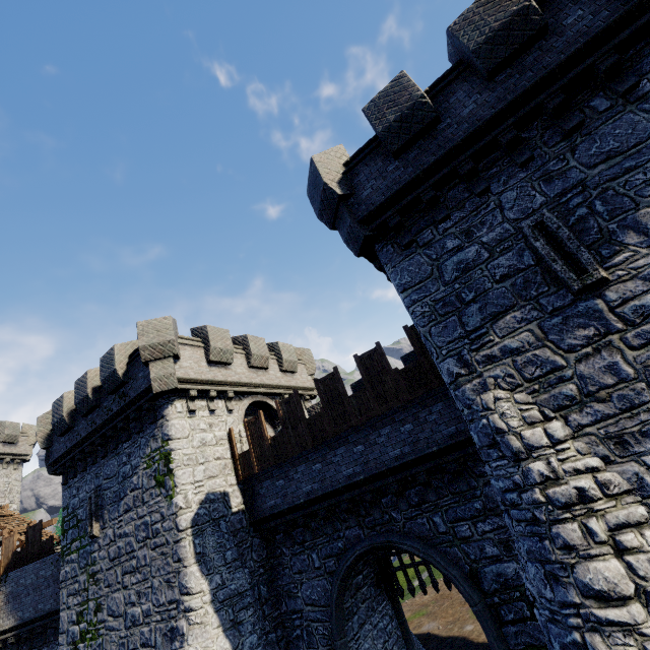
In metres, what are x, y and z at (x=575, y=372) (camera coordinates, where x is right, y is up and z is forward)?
(4.65, -0.88, 6.04)

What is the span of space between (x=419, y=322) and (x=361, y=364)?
387cm

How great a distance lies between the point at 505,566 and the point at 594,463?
199 inches

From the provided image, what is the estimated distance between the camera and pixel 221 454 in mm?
13617

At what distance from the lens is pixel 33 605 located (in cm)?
1712

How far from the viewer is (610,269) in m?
6.04

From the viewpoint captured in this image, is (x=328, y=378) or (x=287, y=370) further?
(x=287, y=370)

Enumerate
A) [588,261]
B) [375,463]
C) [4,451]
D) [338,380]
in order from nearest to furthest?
[588,261] → [375,463] → [338,380] → [4,451]

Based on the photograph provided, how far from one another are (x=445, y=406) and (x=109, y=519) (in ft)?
47.3

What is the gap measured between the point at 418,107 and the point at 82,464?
19955 mm

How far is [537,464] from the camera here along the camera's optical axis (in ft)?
19.2

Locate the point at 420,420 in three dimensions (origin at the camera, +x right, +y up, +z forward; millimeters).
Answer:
(2985, -2985, 10109)

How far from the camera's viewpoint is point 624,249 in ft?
19.7

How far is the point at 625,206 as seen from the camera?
611 centimetres

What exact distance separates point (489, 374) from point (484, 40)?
24.5 ft

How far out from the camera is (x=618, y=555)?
201 inches

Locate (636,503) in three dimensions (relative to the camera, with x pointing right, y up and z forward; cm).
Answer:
(502, -288, 525)

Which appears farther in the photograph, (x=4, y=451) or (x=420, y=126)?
(x=4, y=451)

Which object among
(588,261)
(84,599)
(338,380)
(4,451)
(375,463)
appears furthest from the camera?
(4,451)

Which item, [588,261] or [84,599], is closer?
[588,261]

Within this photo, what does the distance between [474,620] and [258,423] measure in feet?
55.4

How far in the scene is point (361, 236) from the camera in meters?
8.80

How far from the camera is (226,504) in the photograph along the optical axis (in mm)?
12641
